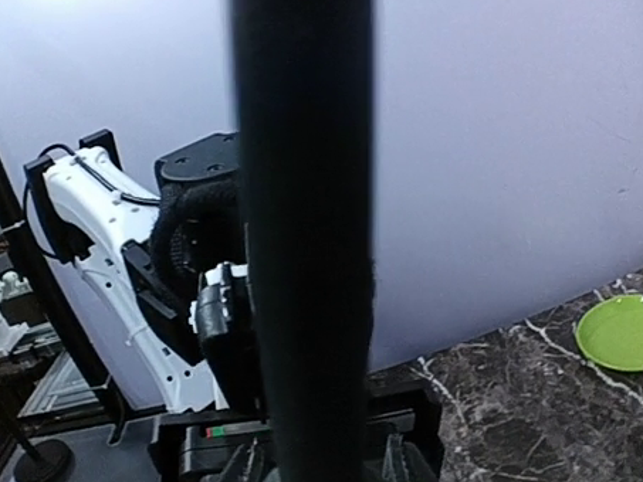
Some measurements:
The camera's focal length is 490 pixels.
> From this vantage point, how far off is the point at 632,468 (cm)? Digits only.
37.0
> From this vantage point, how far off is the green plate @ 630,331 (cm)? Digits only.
52.7
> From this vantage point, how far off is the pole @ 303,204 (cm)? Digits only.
4.3
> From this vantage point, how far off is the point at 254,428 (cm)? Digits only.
14.8
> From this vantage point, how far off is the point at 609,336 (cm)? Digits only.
53.7
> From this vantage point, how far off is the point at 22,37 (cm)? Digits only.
52.2
